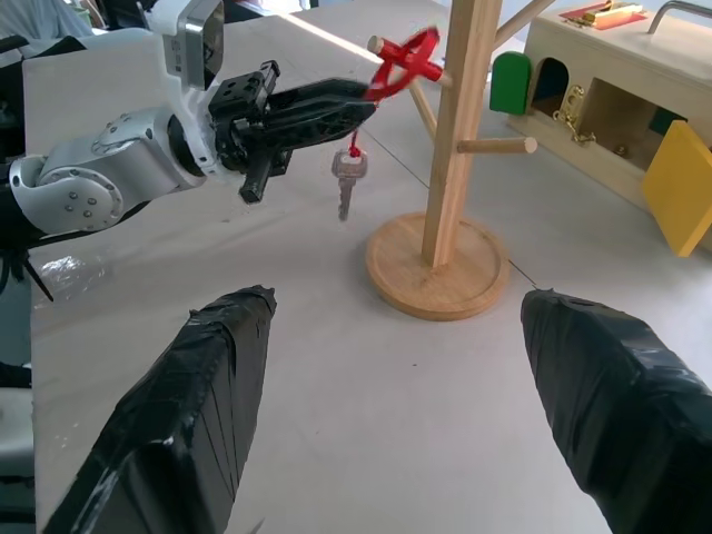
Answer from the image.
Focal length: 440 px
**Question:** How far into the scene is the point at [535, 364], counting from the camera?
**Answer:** 9.4 cm.

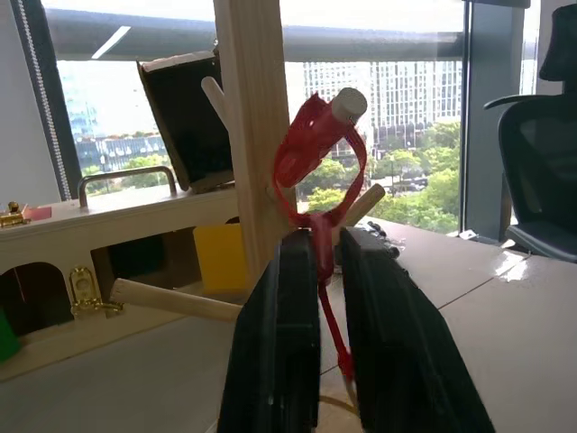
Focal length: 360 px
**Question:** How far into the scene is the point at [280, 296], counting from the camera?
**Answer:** 6.9 cm.

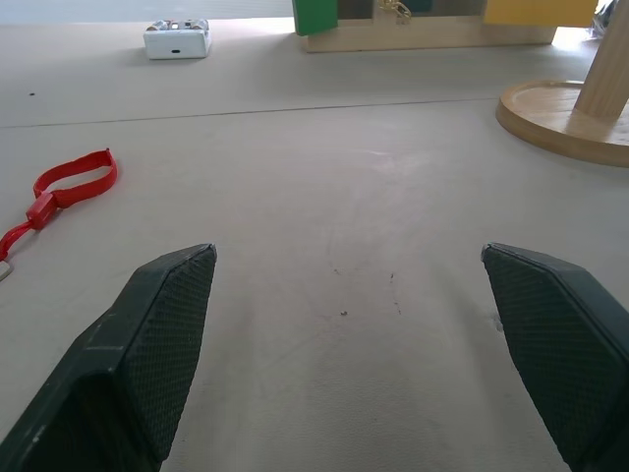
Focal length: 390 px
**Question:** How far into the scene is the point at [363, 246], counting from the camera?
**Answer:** 16.2 cm.

